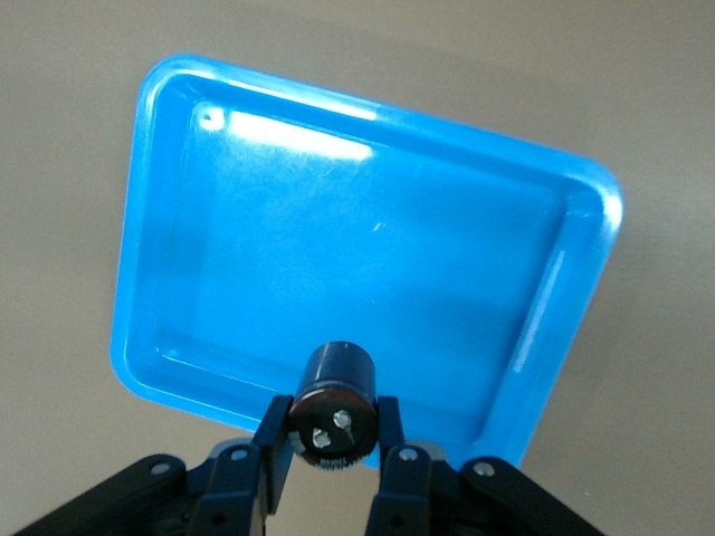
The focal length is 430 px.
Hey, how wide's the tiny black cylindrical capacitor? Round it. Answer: 3 cm
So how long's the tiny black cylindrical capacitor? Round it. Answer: 5 cm
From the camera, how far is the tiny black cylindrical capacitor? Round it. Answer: 14 cm
